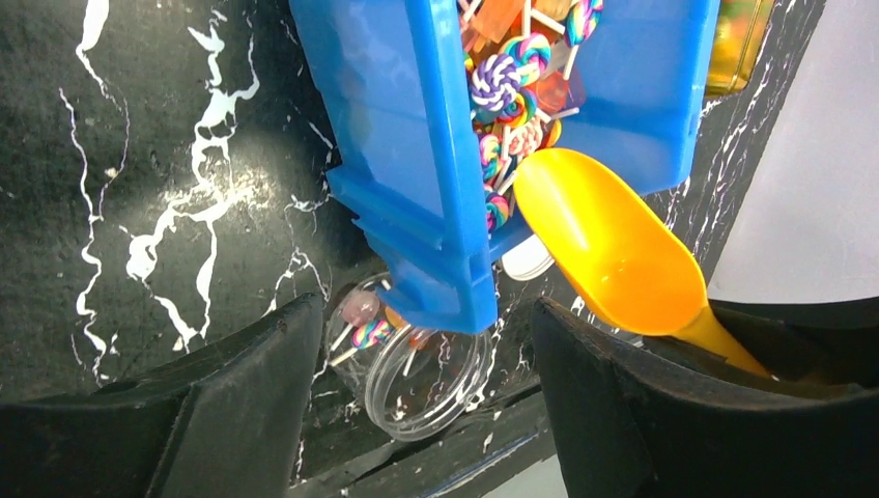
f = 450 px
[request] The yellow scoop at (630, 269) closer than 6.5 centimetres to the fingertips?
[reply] no
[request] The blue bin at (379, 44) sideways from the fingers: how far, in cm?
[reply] 1.4 centimetres left
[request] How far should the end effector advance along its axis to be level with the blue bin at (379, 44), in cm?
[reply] about 6.2 centimetres
